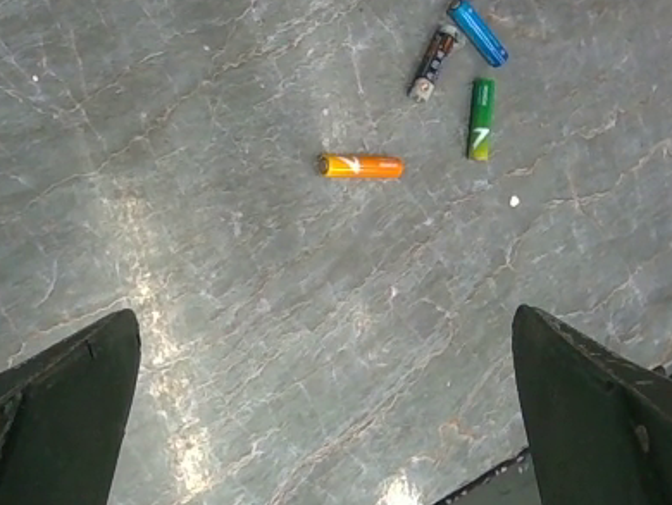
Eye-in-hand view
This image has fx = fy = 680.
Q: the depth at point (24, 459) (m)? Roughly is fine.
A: 0.09 m from the camera.
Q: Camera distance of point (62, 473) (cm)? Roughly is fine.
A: Somewhere near 11 cm.
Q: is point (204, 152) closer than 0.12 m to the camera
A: No.
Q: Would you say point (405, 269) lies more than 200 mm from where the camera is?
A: Yes.
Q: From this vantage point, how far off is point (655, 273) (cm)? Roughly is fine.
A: Somewhere near 48 cm.
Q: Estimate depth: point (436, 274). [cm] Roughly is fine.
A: 36 cm or so.
